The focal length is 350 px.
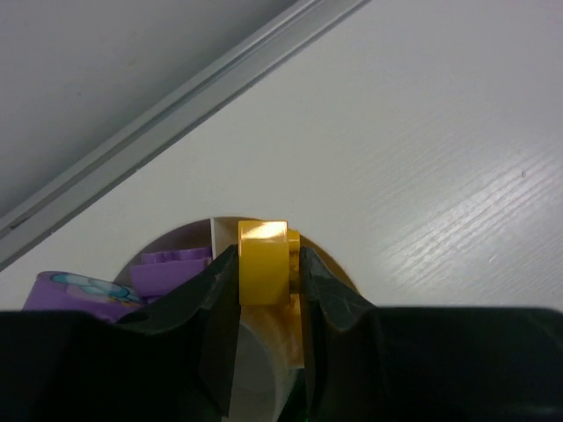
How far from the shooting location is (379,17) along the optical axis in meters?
0.28

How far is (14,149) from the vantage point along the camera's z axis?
295mm

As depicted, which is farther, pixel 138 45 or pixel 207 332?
pixel 138 45

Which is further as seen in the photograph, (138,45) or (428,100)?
(138,45)

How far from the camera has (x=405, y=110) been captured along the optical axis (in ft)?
0.85

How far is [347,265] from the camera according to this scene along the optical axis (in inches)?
9.71

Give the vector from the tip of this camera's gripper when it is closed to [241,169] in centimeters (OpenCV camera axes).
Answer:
(-2.8, -5.4, 12.6)

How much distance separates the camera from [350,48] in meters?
0.28

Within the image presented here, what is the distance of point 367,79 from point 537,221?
0.519ft

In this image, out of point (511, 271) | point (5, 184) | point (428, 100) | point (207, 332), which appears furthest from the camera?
point (5, 184)

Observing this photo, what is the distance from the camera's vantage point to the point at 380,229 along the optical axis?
24.7 cm

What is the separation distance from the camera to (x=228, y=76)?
31.0 centimetres

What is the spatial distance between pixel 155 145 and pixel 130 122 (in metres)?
0.04

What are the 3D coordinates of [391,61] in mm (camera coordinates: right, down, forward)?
(85, -121, 269)

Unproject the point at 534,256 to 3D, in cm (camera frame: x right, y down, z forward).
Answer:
(16.7, 2.7, 22.6)

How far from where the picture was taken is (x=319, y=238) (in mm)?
254

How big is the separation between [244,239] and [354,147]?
16.0cm

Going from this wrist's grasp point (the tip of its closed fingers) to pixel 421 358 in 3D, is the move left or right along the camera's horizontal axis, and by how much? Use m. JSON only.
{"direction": "right", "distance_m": 0.018}

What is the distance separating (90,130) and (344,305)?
322 millimetres

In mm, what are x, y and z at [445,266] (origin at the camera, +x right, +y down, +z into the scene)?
(111, 35, 235)

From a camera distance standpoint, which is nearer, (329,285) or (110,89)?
(329,285)

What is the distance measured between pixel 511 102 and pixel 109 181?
333 millimetres

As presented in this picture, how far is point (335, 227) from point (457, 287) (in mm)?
92

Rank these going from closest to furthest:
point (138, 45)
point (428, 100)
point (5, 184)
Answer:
point (428, 100), point (138, 45), point (5, 184)

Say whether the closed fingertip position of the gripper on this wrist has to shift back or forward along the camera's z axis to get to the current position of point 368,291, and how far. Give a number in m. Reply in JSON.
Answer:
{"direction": "forward", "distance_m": 0.092}

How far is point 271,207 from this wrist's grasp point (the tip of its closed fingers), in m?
0.12

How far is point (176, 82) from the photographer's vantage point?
12.80 inches
